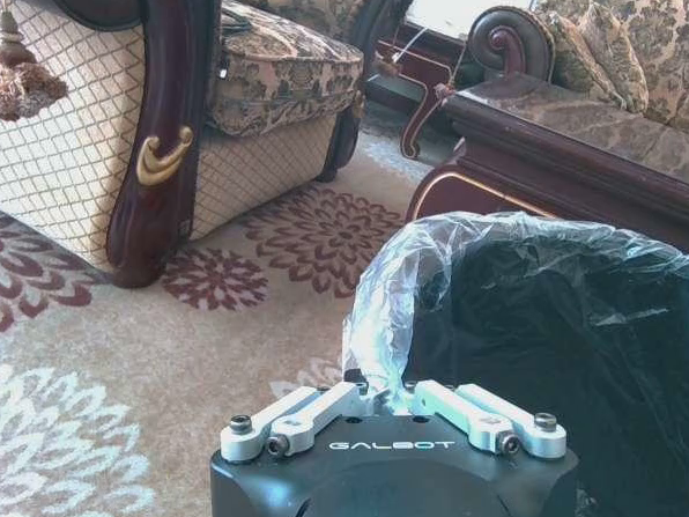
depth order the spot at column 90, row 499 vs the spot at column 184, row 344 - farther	spot at column 184, row 344
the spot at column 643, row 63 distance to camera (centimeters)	189.0
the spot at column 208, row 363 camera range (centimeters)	75.8
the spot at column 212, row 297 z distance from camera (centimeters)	89.7
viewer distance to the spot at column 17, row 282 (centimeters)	78.8
